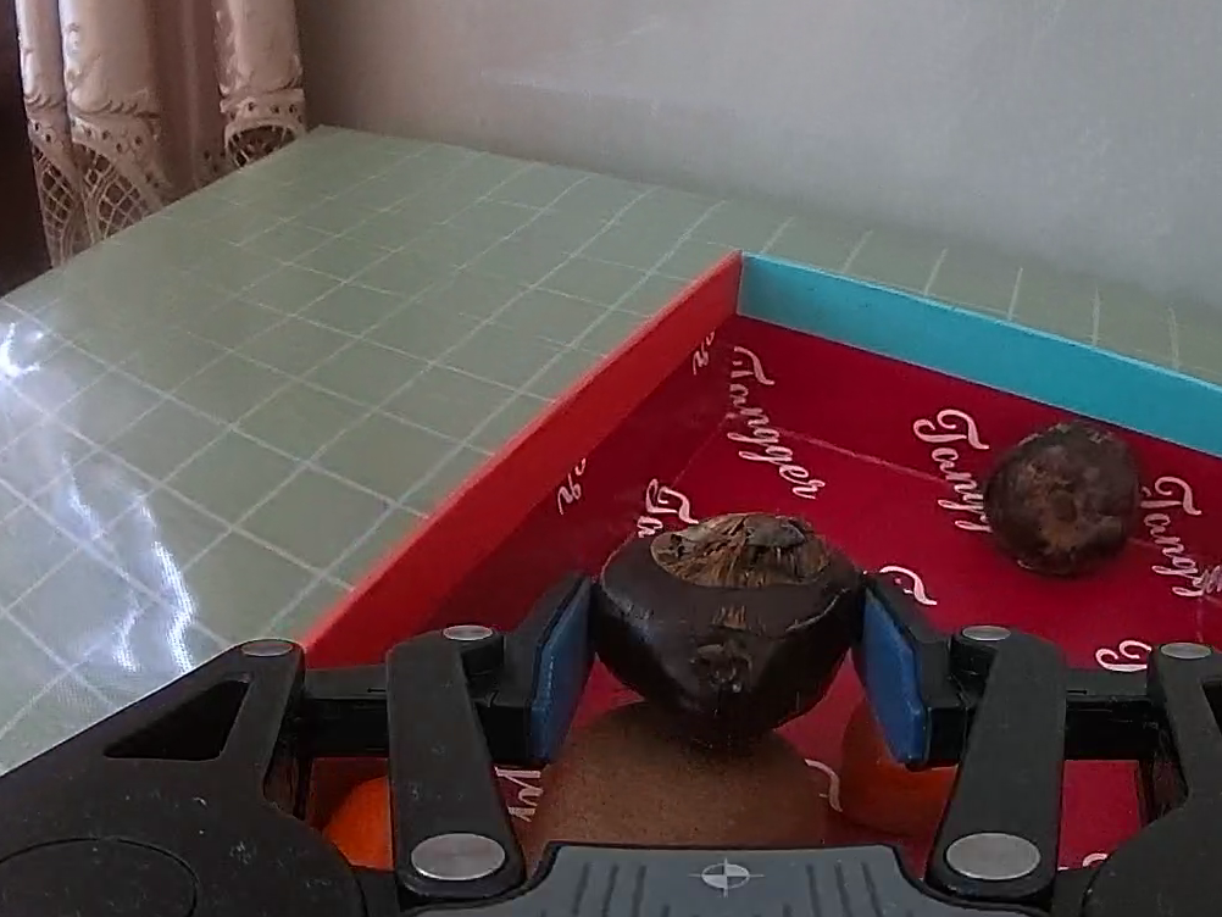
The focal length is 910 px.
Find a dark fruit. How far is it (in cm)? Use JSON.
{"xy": [727, 618], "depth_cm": 12.3}
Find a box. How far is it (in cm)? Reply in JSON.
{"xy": [1009, 360], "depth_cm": 24.5}
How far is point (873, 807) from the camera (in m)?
0.16
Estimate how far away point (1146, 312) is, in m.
0.38
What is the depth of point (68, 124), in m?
0.47
